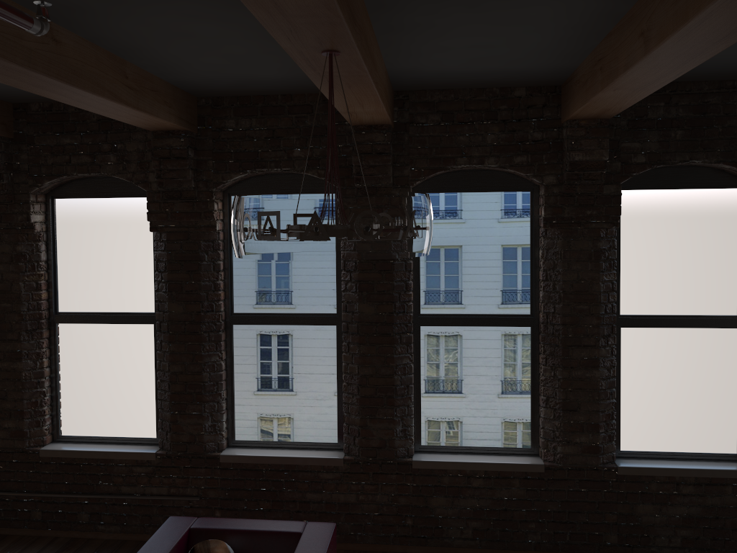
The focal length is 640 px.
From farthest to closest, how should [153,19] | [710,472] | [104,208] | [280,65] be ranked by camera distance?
[104,208] > [710,472] > [280,65] > [153,19]

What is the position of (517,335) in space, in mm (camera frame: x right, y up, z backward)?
(1117, -664, -4767)

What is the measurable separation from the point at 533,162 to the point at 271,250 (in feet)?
9.13

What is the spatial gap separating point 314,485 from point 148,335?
1.75 m

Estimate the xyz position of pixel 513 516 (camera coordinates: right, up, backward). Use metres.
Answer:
(1.06, -1.96, -4.65)

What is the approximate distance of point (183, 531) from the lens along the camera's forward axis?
3.84 meters

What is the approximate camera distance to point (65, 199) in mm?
5133

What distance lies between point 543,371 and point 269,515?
7.64 feet

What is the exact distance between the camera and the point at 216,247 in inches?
192

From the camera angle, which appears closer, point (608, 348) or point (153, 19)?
point (153, 19)

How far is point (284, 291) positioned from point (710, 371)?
10.5 feet

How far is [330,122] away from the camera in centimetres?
255

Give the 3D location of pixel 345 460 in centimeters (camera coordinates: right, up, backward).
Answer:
(-17, -160, -477)

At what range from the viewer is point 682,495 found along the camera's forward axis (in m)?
4.52

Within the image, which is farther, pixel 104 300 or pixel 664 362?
pixel 104 300

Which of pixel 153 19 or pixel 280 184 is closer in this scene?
pixel 153 19

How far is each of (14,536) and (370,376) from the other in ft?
10.2

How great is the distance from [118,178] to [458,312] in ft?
9.40

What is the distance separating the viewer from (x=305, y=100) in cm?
466

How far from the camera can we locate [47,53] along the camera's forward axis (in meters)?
2.93

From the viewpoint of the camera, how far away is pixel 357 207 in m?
2.19

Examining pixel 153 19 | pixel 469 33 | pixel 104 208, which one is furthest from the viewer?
pixel 104 208

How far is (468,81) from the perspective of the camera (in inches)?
169
